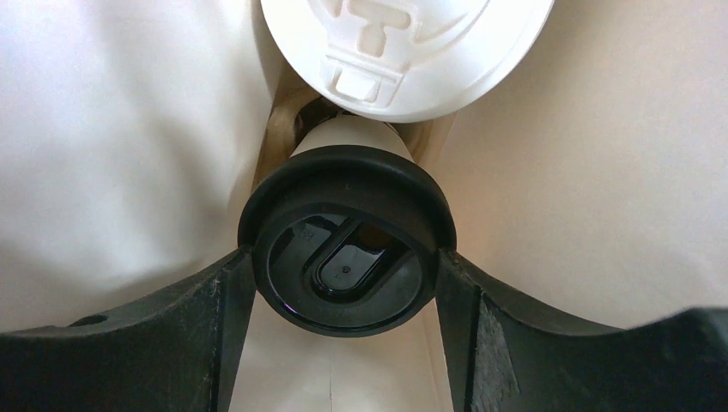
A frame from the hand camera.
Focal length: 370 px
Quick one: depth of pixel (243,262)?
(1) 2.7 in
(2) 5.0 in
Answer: (2) 5.0 in
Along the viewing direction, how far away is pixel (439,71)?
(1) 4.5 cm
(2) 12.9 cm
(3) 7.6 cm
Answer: (2) 12.9 cm
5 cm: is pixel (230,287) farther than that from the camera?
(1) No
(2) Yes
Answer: (2) Yes
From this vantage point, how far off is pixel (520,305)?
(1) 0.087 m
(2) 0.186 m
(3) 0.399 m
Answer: (1) 0.087 m
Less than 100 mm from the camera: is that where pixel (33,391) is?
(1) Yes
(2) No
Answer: (1) Yes
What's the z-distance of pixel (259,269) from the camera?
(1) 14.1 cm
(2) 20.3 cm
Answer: (1) 14.1 cm
